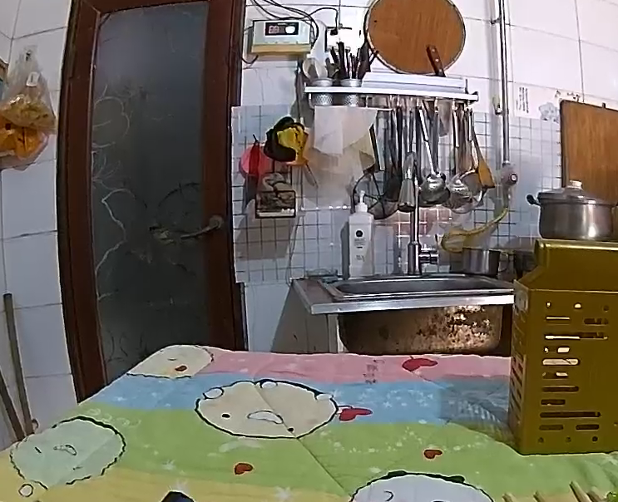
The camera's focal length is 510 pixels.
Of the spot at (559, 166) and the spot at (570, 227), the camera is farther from the spot at (559, 166).
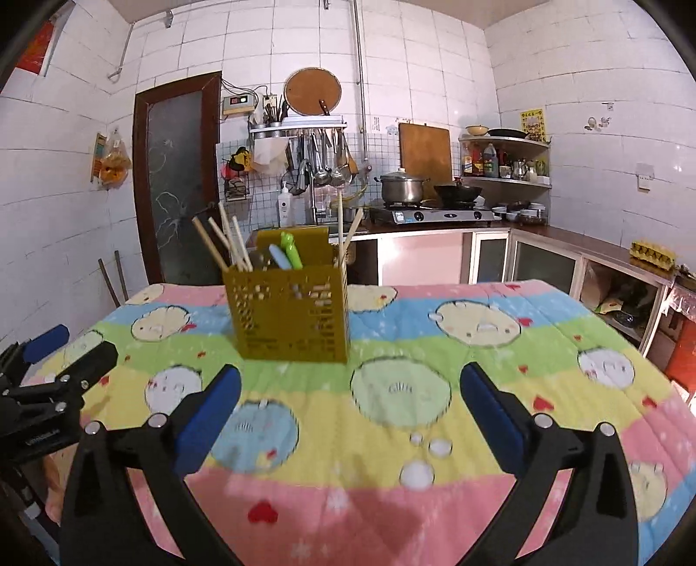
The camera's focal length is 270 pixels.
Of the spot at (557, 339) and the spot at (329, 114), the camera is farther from the spot at (329, 114).
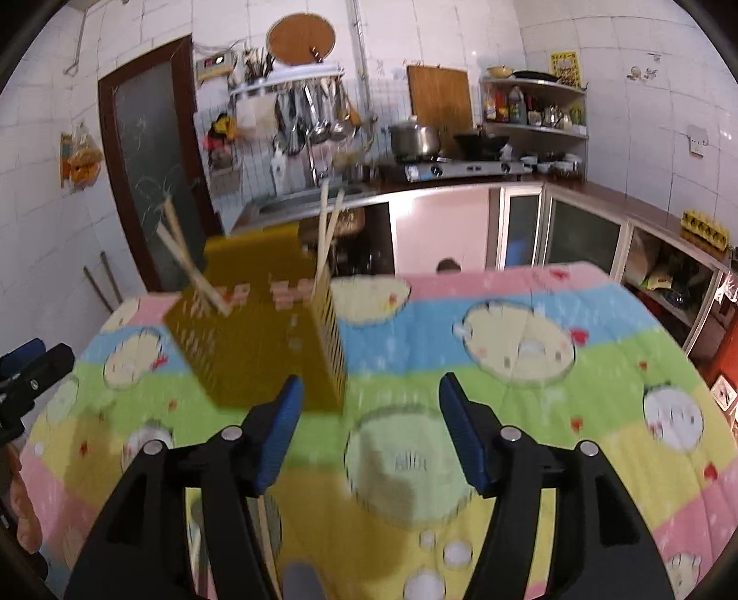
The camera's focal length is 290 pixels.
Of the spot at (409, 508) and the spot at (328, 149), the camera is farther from the spot at (328, 149).
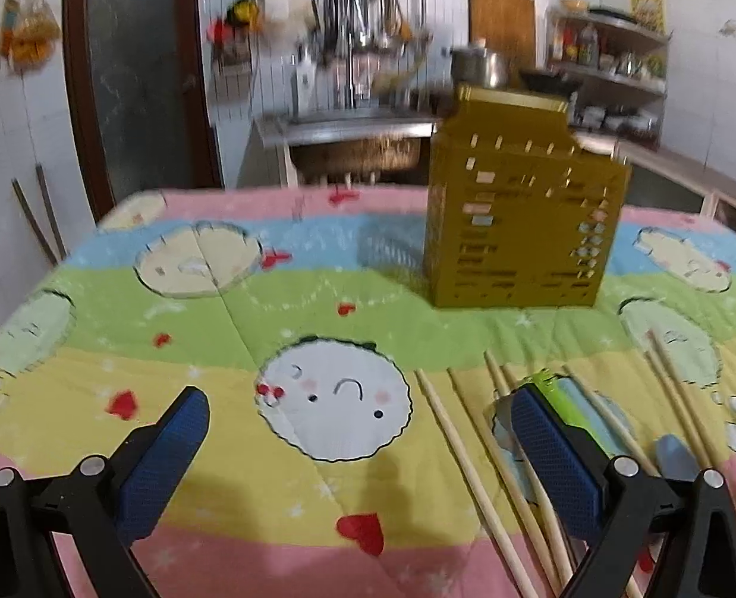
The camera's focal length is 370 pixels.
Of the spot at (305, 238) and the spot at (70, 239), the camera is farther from the spot at (70, 239).
